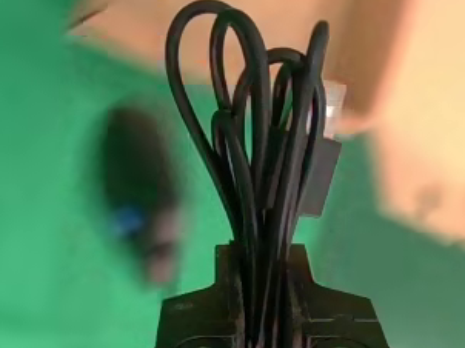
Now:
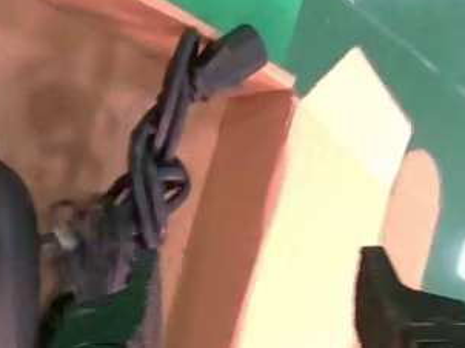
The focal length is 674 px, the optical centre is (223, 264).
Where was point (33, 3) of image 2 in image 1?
out of view
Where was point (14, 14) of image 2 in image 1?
out of view
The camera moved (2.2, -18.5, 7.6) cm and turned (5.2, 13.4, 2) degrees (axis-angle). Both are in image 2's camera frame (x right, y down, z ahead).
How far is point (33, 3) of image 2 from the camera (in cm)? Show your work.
Match in image 1: out of view, so can't triangulate
Estimated depth: about 31.6 cm
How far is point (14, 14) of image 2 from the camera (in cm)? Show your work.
Match in image 1: out of view, so can't triangulate
Estimated depth: about 31.1 cm
